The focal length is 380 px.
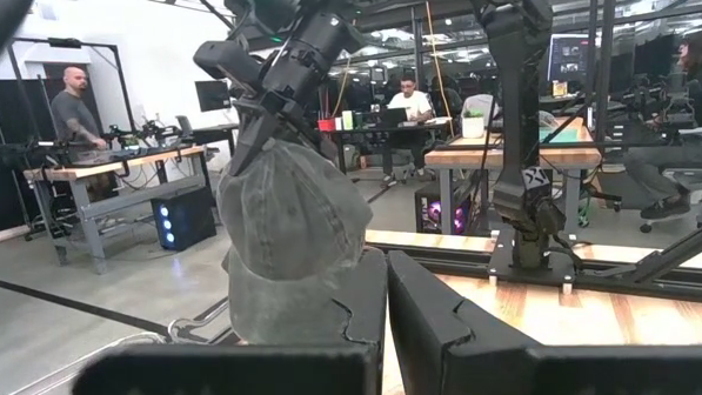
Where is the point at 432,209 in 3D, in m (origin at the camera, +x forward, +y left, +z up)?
(2.553, -0.544, -0.084)

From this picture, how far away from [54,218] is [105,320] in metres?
1.38

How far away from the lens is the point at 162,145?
3.42m

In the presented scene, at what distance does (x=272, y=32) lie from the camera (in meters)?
0.41

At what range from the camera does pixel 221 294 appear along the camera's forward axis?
2.41 m

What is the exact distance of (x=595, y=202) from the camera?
3.20 m

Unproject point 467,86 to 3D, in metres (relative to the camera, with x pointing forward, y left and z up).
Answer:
(3.842, -1.174, 1.120)

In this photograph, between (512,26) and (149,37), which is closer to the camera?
(512,26)

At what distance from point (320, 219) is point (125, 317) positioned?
232.0cm

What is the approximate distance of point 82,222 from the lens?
2.77 m

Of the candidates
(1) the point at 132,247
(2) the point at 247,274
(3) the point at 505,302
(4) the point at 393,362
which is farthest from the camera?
(1) the point at 132,247

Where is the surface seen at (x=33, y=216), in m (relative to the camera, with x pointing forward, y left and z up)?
(3.562, 2.995, -0.184)

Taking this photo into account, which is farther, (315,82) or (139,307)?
(139,307)

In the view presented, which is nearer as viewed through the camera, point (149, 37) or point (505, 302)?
point (505, 302)

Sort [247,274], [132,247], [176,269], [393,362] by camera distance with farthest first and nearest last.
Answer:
[132,247], [176,269], [393,362], [247,274]

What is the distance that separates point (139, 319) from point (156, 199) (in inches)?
46.89

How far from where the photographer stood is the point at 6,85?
303.5 cm

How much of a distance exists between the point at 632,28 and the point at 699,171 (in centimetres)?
161.2

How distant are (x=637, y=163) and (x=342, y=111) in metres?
2.86

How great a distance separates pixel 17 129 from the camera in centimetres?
311.1

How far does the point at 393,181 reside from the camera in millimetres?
4610

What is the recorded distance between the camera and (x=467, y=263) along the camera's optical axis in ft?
2.23

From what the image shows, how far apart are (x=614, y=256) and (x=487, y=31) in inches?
17.32
